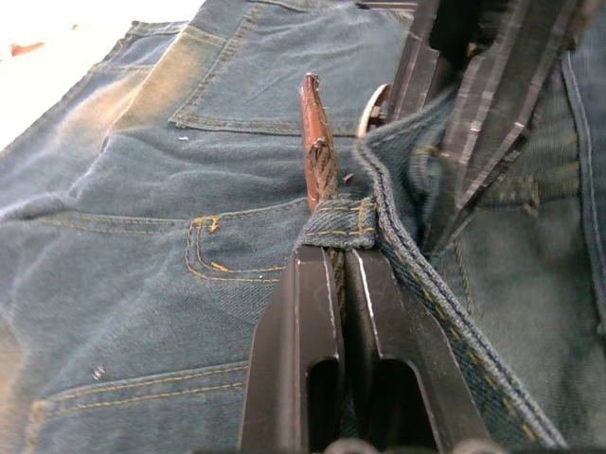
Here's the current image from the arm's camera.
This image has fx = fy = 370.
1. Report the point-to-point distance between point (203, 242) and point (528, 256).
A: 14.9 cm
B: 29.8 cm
A
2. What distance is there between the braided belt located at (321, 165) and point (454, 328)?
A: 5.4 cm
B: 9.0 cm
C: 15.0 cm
A
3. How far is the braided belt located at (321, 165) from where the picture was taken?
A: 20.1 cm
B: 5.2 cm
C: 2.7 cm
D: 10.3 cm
D
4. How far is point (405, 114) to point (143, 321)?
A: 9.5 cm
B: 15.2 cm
B
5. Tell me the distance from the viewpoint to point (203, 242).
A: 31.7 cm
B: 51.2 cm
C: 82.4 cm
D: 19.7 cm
D
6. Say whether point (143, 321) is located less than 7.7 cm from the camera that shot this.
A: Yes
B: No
B
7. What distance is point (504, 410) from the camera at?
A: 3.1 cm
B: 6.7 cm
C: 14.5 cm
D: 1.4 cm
B
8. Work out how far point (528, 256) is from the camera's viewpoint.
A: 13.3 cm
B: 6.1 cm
A
